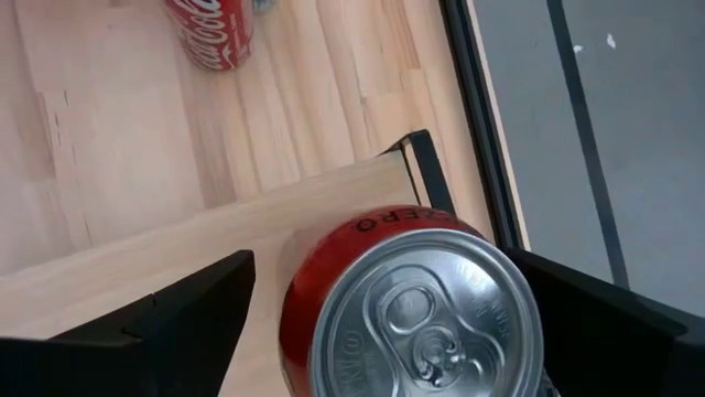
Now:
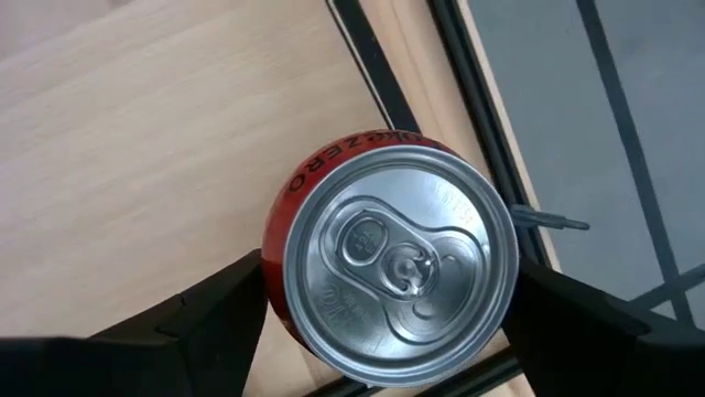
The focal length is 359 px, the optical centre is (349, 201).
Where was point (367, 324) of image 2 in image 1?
moved
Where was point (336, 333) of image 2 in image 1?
moved
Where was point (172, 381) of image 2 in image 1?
on the gripper
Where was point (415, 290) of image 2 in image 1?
moved
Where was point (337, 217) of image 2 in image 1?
moved
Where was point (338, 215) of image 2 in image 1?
moved
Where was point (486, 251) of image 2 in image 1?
moved
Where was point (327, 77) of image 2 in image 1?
hidden
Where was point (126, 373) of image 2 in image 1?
on the gripper
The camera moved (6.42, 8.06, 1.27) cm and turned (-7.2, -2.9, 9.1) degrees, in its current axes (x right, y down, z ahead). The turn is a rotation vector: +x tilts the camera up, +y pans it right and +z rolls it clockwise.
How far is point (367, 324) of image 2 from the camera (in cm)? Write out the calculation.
Match in image 1: it moved, so can't triangulate
Estimated depth ≈ 8.2 cm
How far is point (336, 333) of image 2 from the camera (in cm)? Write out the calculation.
Match in image 1: it moved, so can't triangulate
Estimated depth ≈ 8.1 cm
